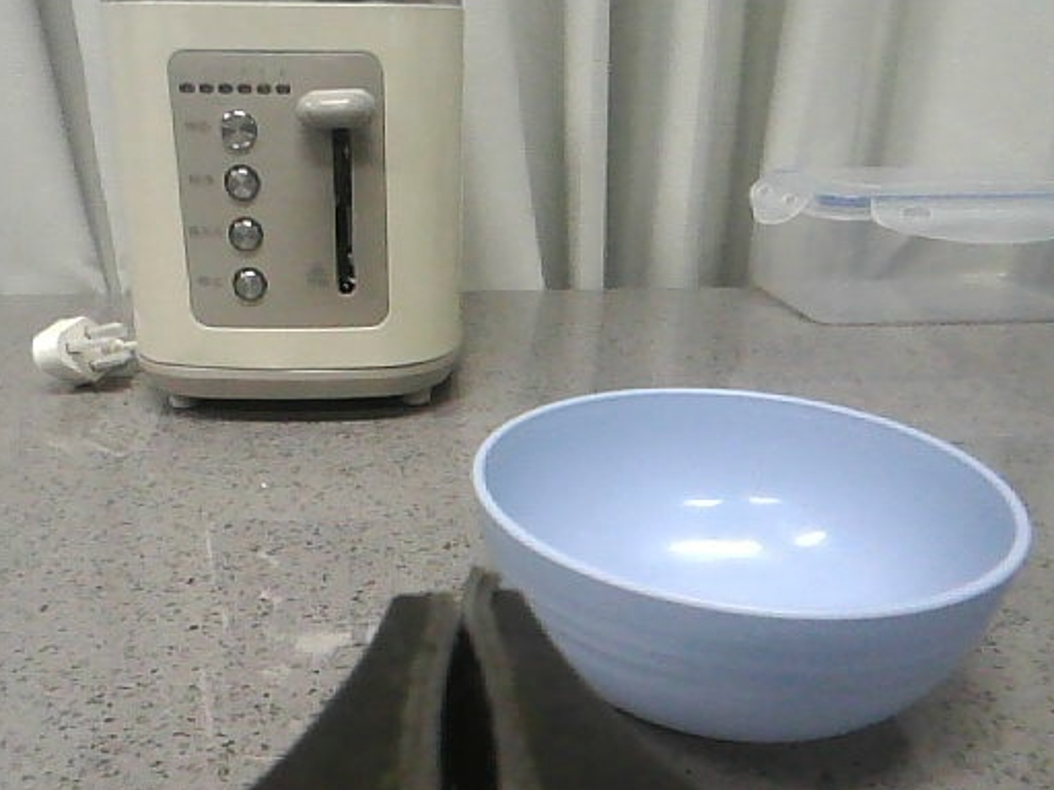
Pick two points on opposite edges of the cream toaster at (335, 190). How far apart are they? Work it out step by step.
Real size ≈ 13.9 cm
Edge pixels: (124, 190), (460, 190)
Apparent size = 460 - 124 = 336 px
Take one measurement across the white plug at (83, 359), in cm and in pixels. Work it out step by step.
Real size ≈ 3.2 cm
Edge pixels: (83, 317), (83, 383)
Apparent size = 383 - 317 = 66 px
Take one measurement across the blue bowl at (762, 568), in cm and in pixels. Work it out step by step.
Real size ≈ 11.3 cm
Edge pixels: (495, 564), (1020, 564)
Apparent size = 1020 - 495 = 525 px
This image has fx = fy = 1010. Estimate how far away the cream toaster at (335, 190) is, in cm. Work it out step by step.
Depth = focal length · real size / apparent size = 1010 · 13.9 / 336 = 41.8 cm
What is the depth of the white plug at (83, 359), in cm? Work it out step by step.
Depth = focal length · real size / apparent size = 1010 · 3.2 / 66 = 49.0 cm
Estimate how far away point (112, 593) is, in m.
0.31
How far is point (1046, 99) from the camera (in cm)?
67.4
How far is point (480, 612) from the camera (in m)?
0.11
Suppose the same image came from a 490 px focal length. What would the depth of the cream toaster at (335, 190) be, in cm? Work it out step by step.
Depth = focal length · real size / apparent size = 490 · 13.9 / 336 = 20.3 cm
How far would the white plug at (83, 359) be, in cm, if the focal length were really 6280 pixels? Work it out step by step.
Depth = focal length · real size / apparent size = 6280 · 3.2 / 66 = 304.5 cm
